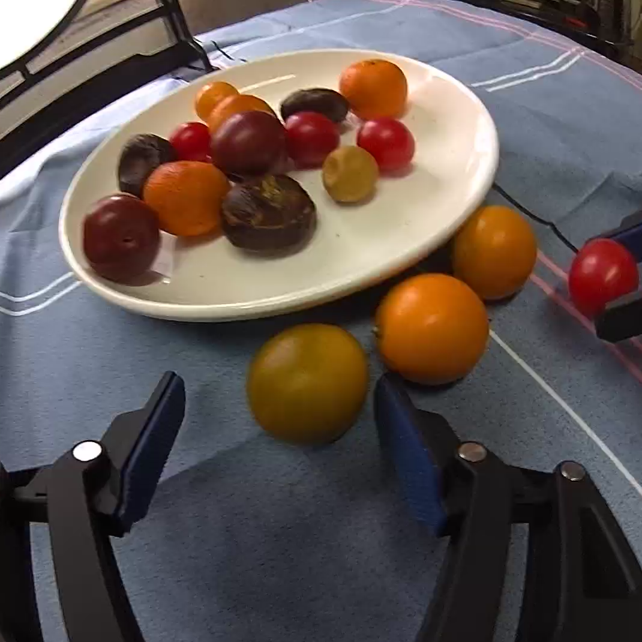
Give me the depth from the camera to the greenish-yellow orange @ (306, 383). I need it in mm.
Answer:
Approximately 102 mm.
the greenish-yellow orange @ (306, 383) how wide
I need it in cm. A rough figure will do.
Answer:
My estimate is 4 cm.
